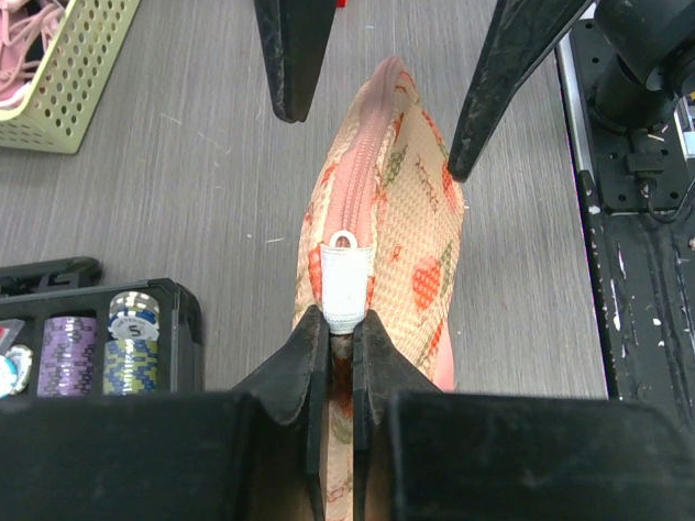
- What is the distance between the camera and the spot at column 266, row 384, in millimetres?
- Roughly 85 millimetres.
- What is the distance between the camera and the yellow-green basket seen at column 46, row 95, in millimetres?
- Roughly 439 millimetres.
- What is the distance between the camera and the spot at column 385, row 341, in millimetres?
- Roughly 112 millimetres.
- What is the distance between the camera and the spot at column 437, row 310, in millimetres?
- Roughly 181 millimetres.
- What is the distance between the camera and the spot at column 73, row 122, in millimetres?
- Roughly 479 millimetres.
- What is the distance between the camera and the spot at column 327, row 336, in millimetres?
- Roughly 116 millimetres.
